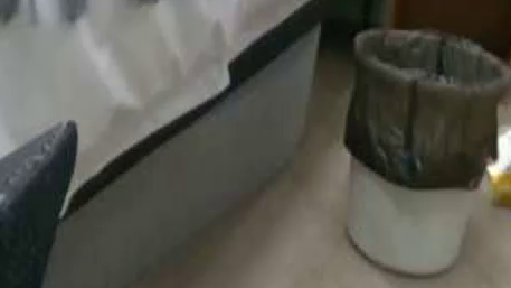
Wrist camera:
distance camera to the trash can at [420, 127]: 79.1 cm
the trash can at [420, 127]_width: 21.5 cm
